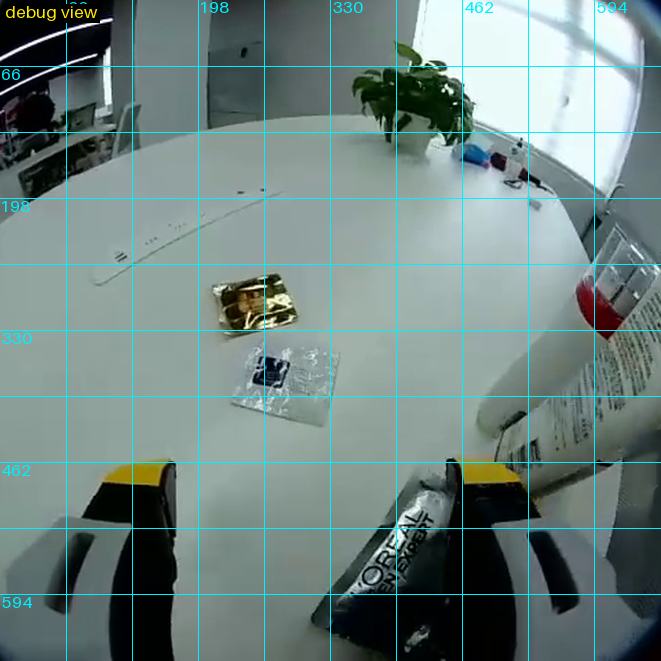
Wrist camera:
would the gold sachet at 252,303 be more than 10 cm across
no

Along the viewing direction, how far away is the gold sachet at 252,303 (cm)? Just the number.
24.4

